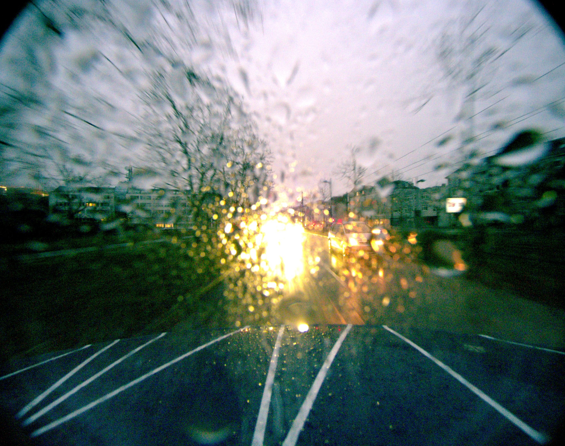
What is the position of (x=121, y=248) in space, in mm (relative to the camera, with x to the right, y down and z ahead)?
(-10953, 1580, 13437)

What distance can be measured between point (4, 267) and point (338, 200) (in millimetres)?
46891

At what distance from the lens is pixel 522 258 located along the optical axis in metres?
7.47

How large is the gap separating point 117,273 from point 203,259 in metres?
3.03

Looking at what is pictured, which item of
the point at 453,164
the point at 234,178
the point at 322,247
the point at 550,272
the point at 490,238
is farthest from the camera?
the point at 453,164

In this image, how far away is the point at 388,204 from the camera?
69.1m

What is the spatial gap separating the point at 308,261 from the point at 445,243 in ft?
34.1

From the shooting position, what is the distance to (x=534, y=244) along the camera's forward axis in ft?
37.3

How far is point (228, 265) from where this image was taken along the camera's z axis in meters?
7.43

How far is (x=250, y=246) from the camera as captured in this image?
1378 cm

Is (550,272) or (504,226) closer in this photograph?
(550,272)

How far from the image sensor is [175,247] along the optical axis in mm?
14142

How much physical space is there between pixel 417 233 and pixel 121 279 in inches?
1033

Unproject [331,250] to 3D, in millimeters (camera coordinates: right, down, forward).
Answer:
(2791, 1492, 11469)

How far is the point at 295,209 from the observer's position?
5544cm

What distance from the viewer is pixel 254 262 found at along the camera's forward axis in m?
8.98

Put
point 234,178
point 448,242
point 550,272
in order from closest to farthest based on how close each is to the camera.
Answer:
point 550,272 < point 234,178 < point 448,242

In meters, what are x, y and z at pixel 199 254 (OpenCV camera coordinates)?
(-4.48, 1.53, 10.59)

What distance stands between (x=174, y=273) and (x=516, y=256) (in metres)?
13.1

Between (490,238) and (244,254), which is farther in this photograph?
(490,238)

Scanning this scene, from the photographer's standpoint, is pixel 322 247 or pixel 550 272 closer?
pixel 550 272

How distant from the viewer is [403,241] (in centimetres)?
1480

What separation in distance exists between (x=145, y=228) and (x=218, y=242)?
46255 millimetres
